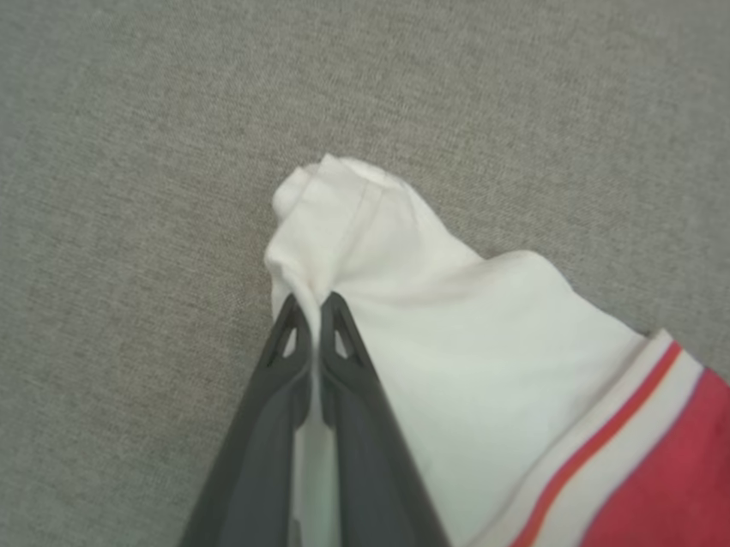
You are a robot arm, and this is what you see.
Question: The spot at column 200, row 57 is how far from the spot at column 576, row 315 in millimetres? Return JSON.
Answer: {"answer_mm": 149}

Question: The spot at column 685, row 150 vs the spot at column 200, row 57, which is nearer the lens? Return JSON.
Answer: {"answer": "spot at column 200, row 57"}

Question: What is the distance between the camera and the spot at column 615, row 459 in millimetres? Return JSON.
Answer: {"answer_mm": 136}

Question: need distance the spot at column 685, row 150 to the spot at column 615, row 459
[millimetres] Return JSON.
Answer: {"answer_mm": 106}

Question: Checking: how far is the spot at column 485, row 380 from my camera right now in millimetres? Return JSON.
Answer: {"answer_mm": 130}

Question: In this picture, how far from the camera is the spot at column 227, row 0 in millimetres? Return JSON.
Answer: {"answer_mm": 141}

Question: Range to the spot at column 576, row 315 in millimetres? Return JSON.
Answer: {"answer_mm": 138}

